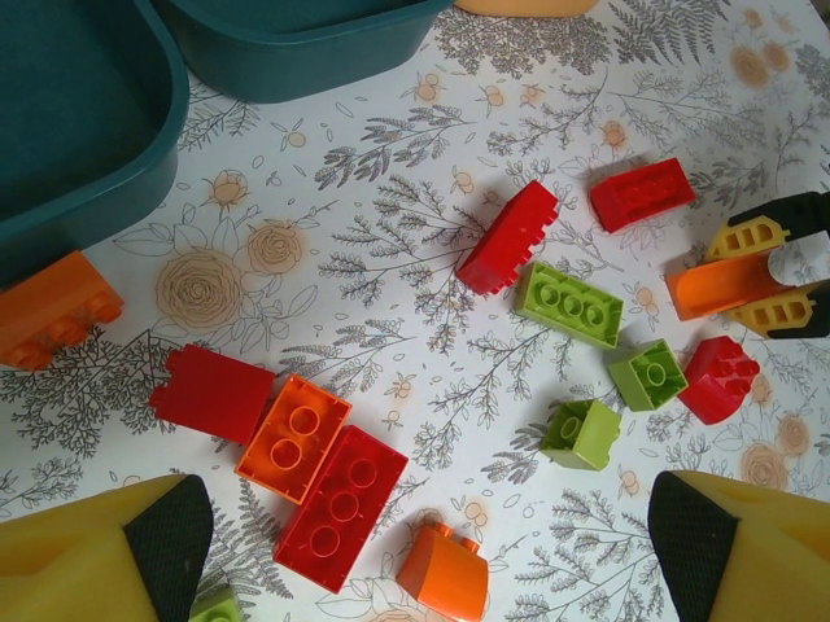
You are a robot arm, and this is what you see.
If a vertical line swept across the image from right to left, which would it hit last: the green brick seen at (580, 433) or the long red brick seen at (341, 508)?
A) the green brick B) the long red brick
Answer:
B) the long red brick
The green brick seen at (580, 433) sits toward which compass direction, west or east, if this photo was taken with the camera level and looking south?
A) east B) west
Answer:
B) west
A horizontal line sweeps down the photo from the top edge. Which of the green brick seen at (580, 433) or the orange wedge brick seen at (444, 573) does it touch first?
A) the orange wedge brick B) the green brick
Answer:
B) the green brick
